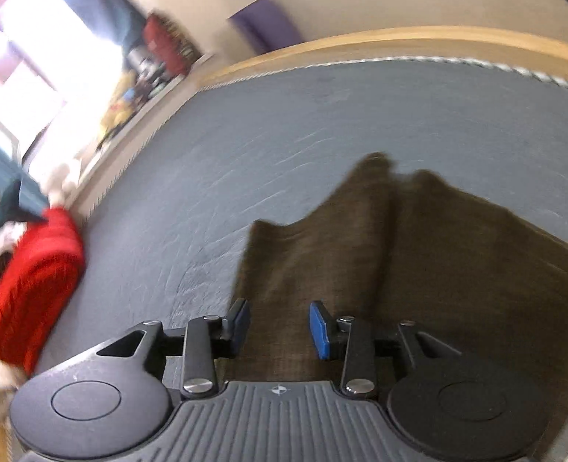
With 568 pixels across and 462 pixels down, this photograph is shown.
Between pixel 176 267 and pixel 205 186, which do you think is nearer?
pixel 176 267

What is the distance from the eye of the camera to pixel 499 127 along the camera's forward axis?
0.206 meters

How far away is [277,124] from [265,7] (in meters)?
0.751

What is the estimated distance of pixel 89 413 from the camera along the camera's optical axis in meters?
0.038

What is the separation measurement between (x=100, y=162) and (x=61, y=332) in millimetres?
777

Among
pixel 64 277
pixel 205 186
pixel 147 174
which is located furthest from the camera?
pixel 147 174

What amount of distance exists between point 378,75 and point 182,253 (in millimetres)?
424

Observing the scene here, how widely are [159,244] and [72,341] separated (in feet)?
1.245

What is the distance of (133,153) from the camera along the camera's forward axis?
1092mm

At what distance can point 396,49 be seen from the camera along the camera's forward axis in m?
0.390

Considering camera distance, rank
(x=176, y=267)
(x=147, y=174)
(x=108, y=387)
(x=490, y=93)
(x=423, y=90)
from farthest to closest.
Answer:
(x=147, y=174) > (x=176, y=267) > (x=423, y=90) > (x=490, y=93) > (x=108, y=387)

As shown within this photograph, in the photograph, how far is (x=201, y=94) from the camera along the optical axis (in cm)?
106.2

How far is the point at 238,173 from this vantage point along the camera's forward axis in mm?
435

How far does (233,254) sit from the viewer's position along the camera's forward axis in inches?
12.81

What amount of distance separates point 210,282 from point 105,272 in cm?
41.1

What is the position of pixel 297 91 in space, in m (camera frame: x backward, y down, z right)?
(-0.510, -0.283, 0.026)

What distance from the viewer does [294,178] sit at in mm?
345

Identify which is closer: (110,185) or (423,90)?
(423,90)

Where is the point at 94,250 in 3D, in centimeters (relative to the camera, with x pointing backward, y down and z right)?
(-70.1, 5.4, -58.0)

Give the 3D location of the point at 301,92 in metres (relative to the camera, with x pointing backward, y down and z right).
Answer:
(-0.499, -0.276, 0.035)

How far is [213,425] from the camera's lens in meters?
0.043

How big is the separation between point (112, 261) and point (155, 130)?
2.590ft

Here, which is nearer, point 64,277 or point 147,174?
point 64,277
